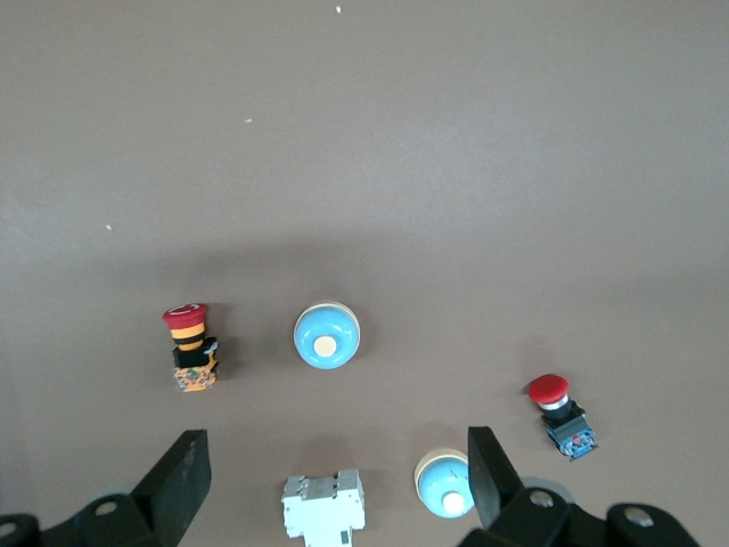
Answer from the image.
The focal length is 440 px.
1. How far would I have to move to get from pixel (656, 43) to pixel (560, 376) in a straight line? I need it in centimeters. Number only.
32.5
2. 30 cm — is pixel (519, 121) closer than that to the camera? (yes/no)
no
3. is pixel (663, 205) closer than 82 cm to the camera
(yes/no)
yes
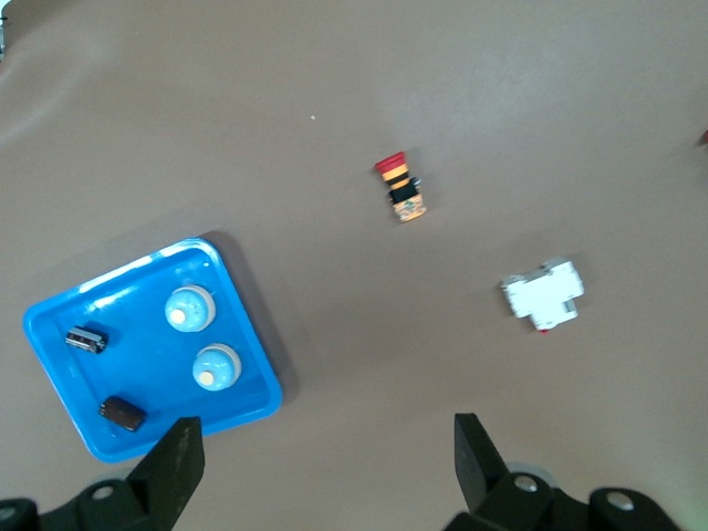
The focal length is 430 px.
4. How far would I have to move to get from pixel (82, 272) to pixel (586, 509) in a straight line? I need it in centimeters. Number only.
68.4
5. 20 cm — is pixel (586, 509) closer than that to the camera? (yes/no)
yes
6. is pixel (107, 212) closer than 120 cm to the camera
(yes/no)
yes
